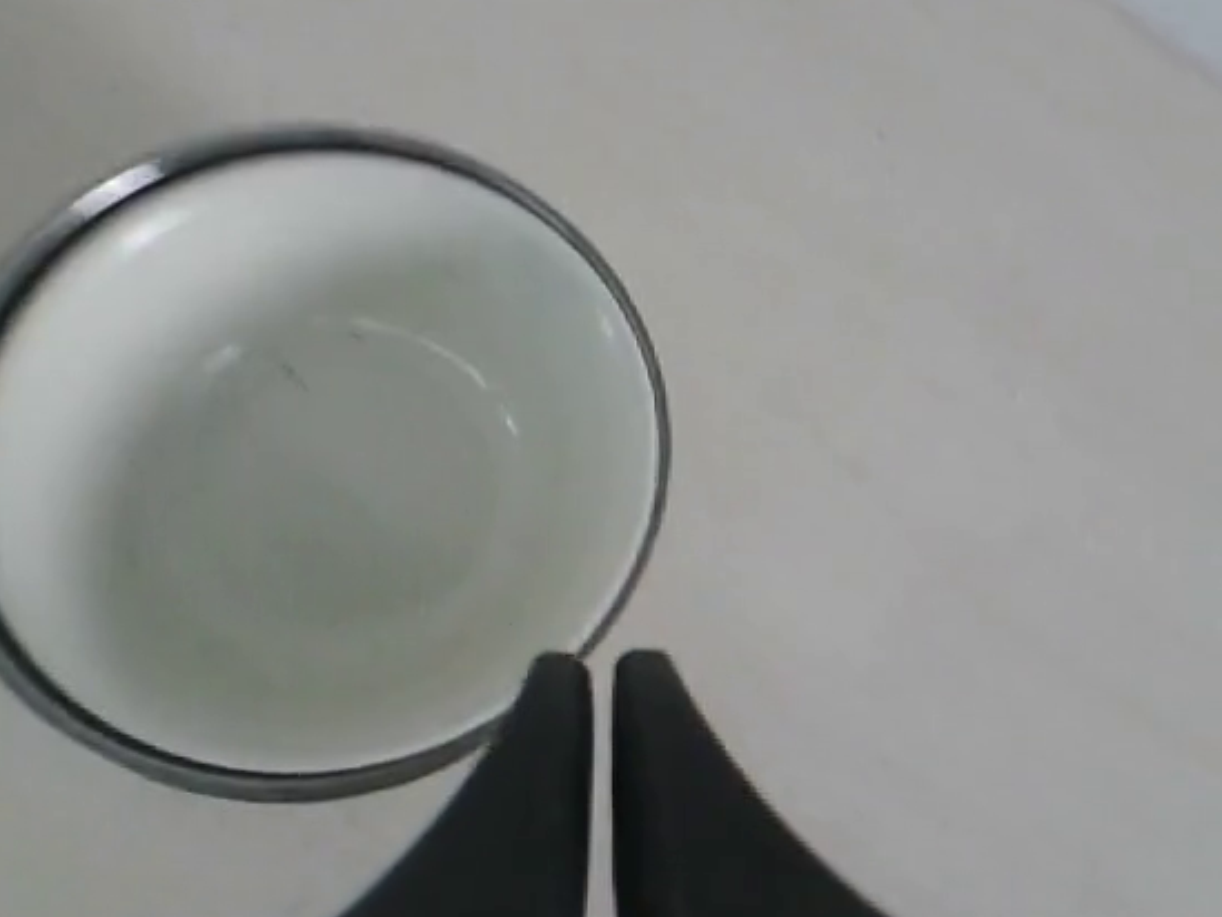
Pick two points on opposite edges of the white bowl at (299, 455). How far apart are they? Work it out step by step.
True span ≈ 13.6 cm
Opposite edges: (16, 689), (571, 225)
Apparent span = √((571 - 16)² + (689 - 225)²) = 723 px
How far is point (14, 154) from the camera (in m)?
0.296
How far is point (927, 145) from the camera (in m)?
0.367
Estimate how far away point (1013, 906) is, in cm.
28.5
